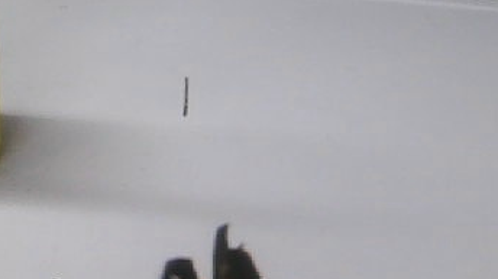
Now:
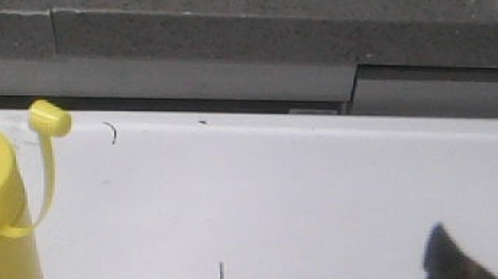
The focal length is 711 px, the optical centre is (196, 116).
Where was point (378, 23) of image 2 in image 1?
out of view
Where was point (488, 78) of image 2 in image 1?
out of view
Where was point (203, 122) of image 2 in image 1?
out of view
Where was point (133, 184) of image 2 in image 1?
[94, 10]
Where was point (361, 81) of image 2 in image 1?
out of view
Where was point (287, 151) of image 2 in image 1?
out of view
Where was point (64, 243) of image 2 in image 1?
[14, 49]
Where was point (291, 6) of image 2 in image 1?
out of view
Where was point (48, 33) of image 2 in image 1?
out of view
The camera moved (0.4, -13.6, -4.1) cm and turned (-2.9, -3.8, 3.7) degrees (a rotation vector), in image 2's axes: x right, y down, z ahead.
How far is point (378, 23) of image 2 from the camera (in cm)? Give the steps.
Same point in image 1: out of view, so can't triangulate
Estimated depth ≈ 49.7 cm
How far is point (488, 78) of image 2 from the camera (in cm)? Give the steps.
Same point in image 1: out of view, so can't triangulate
Estimated depth ≈ 54.3 cm
